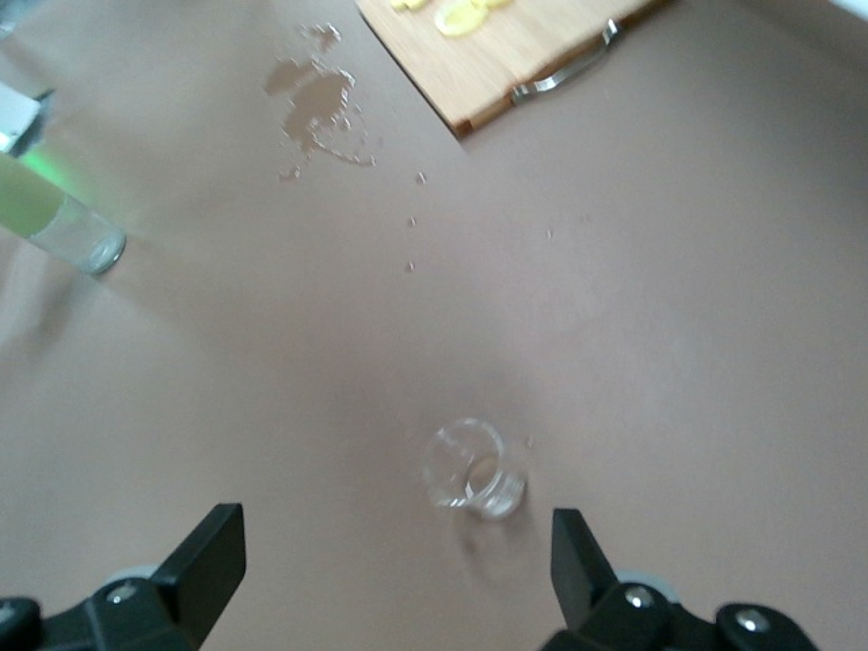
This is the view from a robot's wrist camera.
Along the gripper's pointing direction, the cup @ x=468, y=468 lies ahead of the fingertips by 18 cm.
Compared with the jaws, the cup @ x=468, y=468 is off to the right.
